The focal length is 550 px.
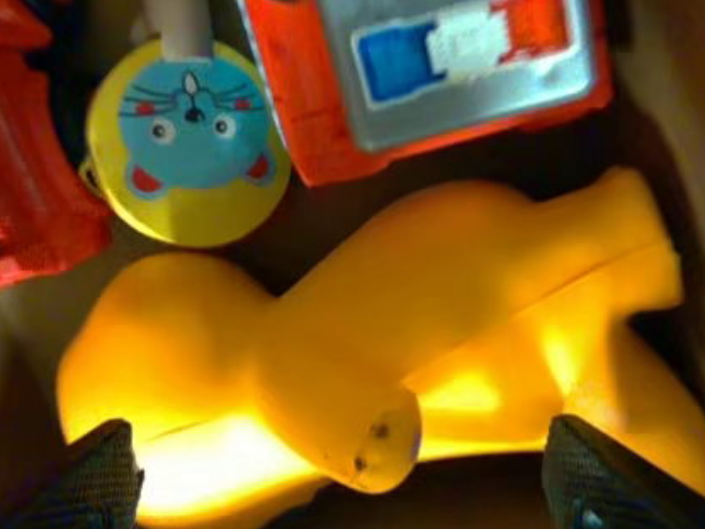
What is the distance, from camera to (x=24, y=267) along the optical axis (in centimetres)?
11.2

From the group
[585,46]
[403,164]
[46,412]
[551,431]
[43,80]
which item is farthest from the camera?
[46,412]

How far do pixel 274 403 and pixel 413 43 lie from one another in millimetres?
68

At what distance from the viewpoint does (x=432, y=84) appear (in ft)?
0.22

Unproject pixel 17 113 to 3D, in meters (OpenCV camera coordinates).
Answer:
(-0.071, -0.032, 0.114)

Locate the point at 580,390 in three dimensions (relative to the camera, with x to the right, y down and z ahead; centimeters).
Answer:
(4.1, 2.2, 10.0)

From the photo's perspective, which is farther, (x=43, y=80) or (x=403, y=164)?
(x=403, y=164)

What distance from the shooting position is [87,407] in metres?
0.12

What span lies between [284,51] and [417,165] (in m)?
0.06

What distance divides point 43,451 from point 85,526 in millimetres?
120

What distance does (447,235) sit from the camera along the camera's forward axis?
0.347 ft

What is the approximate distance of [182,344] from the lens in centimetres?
11.6

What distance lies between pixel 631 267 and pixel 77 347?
0.386 feet

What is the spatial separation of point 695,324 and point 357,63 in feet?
0.27

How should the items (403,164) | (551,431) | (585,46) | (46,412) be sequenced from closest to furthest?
(585,46), (551,431), (403,164), (46,412)

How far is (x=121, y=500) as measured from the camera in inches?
3.55

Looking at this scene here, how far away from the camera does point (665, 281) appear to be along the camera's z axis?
0.312 ft

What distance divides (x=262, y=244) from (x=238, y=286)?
0.092 feet

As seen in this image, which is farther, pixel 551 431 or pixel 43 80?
pixel 43 80

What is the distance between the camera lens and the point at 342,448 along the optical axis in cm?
8.8

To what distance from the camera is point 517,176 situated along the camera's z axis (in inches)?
5.52

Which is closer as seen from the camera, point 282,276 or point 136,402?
point 136,402

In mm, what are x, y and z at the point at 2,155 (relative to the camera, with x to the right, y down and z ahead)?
(-72, -22, 111)
